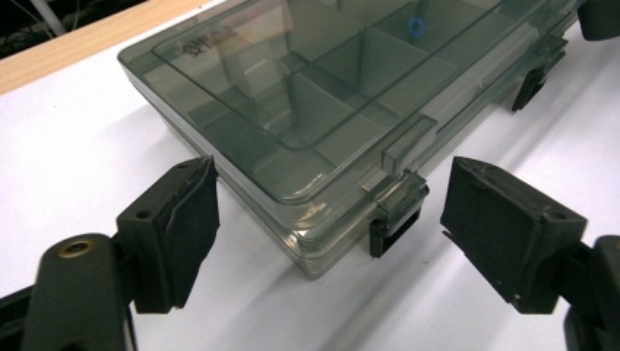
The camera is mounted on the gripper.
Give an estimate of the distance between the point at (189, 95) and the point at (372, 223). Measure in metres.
0.091
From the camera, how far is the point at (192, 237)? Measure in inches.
3.2
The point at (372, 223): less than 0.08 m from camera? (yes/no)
no
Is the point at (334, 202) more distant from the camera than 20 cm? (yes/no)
no
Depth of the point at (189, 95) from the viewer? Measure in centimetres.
13.4
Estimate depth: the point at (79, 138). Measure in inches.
7.2
